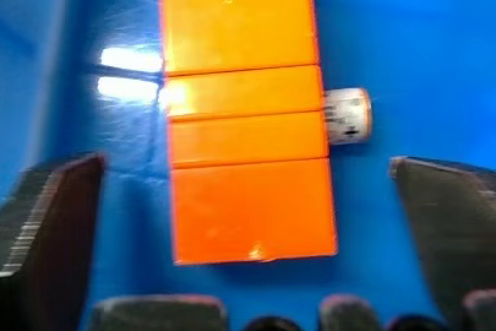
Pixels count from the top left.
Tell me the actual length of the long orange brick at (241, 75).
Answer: 30 millimeters
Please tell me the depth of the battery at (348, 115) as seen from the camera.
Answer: 106 millimeters
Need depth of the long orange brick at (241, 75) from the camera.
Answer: 93 millimeters
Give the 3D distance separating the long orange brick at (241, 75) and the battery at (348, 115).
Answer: 28 millimeters
